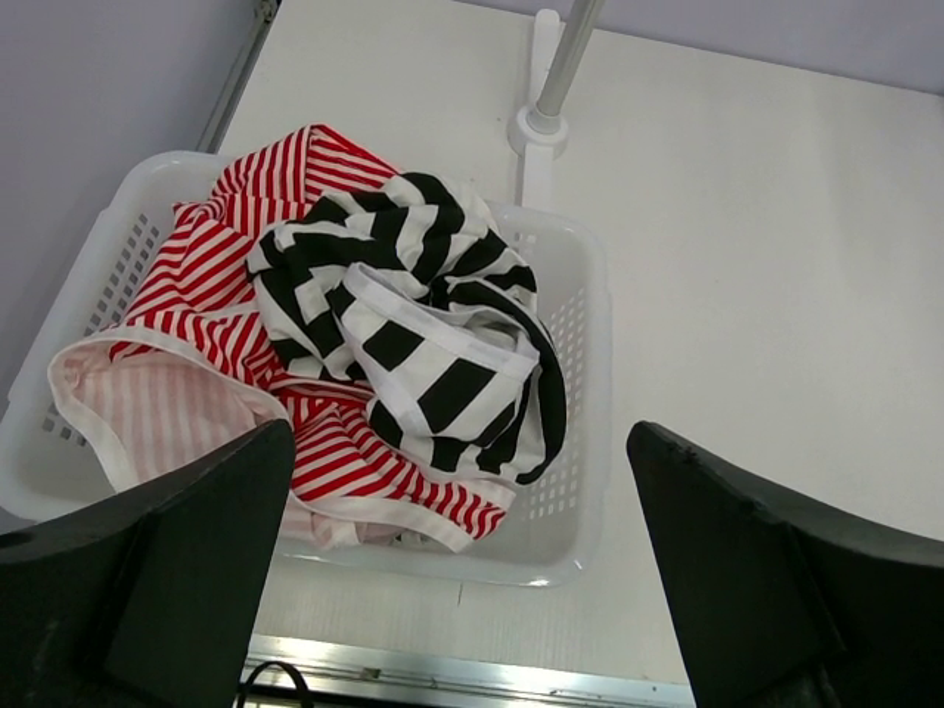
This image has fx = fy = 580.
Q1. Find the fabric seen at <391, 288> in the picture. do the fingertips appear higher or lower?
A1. Lower

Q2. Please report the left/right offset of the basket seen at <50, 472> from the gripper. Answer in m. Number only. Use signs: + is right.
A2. -0.237

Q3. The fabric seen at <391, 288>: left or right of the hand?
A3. left

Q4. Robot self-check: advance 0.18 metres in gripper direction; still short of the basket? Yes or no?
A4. No

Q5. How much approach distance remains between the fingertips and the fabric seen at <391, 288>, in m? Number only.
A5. 0.139

